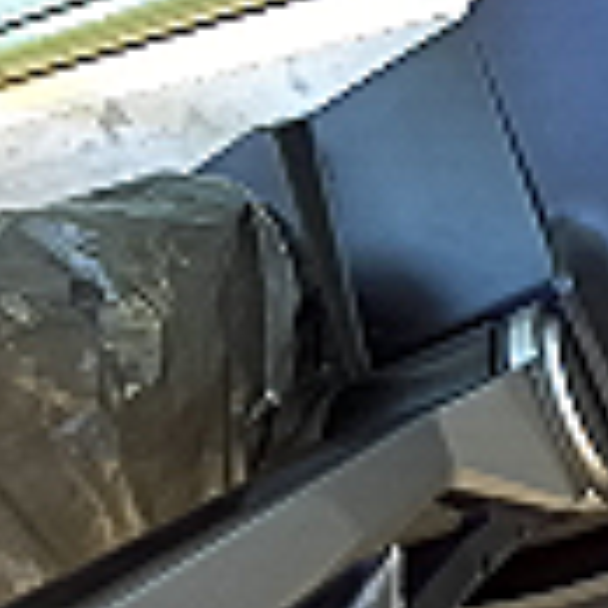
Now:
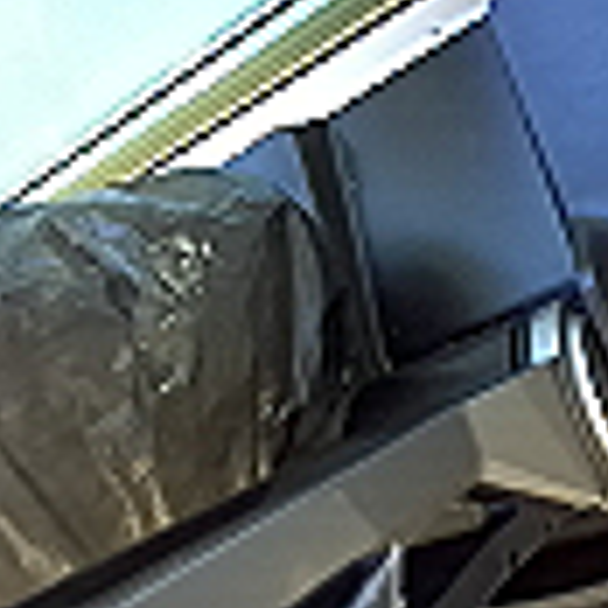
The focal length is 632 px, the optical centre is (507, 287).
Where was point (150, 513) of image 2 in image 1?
[122, 513]
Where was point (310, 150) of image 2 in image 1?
[290, 148]
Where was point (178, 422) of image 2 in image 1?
[147, 422]
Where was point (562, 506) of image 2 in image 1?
[535, 510]
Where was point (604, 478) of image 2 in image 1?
[576, 479]
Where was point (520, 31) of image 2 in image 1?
[501, 31]
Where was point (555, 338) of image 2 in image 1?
[532, 342]
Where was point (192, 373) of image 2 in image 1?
[159, 374]
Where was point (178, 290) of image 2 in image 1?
[144, 291]
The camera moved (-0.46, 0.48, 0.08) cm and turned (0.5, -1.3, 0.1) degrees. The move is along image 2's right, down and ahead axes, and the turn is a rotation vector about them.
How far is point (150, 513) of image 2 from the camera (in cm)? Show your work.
Match in image 1: (122, 513)
Lens distortion: small
Without the rotation = (122, 513) rotated by (-0.5, 1.3, -0.1) degrees = (141, 517)
Shift in x = 141 - 150 = -9 px, too small to triangulate
Depth ≈ 26.1 cm
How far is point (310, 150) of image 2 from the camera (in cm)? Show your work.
Match in image 1: (290, 148)
Lens distortion: small
Without the rotation = (290, 148) rotated by (-0.5, 1.3, -0.1) degrees = (306, 155)
Shift in y = 155 - 150 = 5 px, too small to triangulate
Depth ≈ 55.6 cm
